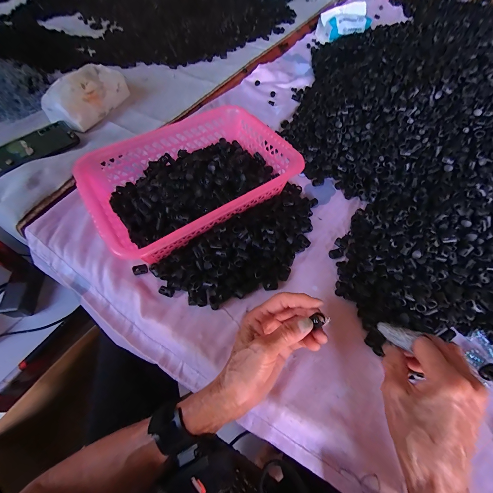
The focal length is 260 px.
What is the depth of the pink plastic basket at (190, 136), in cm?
41.7
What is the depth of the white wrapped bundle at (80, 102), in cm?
54.9
